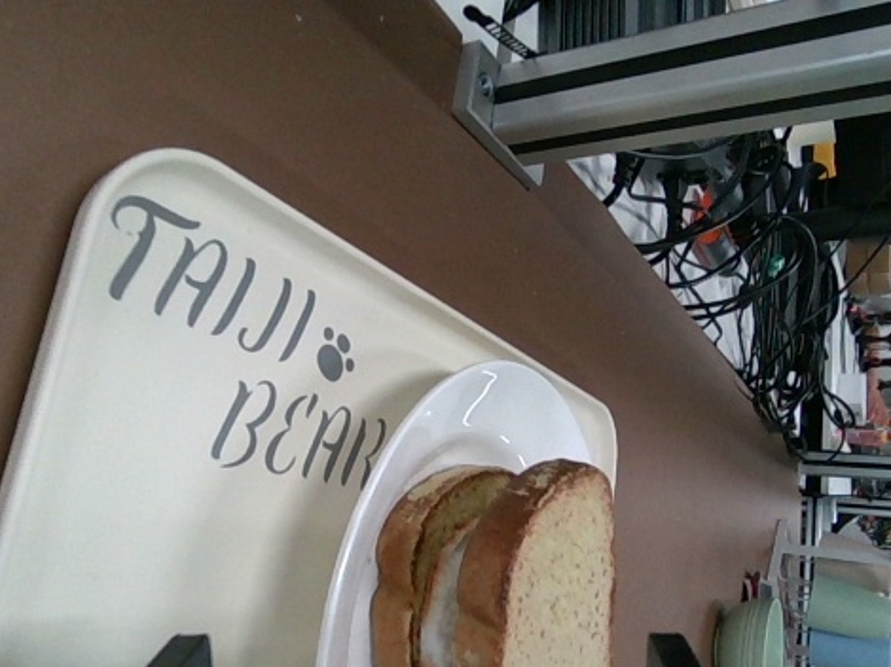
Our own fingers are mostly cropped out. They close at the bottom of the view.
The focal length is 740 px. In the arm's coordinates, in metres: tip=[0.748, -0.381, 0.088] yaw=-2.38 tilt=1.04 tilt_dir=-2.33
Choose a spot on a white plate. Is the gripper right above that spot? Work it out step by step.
White plate: at (491, 415)
Spot straight below the gripper: (167, 585)
Gap right in the picture: about 0.163 m
Gap up in the picture: about 0.034 m
Picture right, in the arm's axes = (cos(yaw), sin(yaw)) = (cos(-2.38), sin(-2.38)) = (-0.724, -0.690)
Picture up, in the arm's axes = (-sin(yaw), cos(yaw)) = (0.690, -0.724)
Move = gap right * picture right + gap up * picture up = 0.163 * (-0.724, -0.690) + 0.034 * (0.690, -0.724) = (-0.095, -0.137) m
Goal = tip + move = (0.748, -0.381) + (-0.095, -0.137) = (0.653, -0.518) m
Distance to move = sqrt((-0.095)^2 + (-0.137)^2) = 0.167 m
Lined up (within 0.02 m)? 0.167 >= 0.02, so no
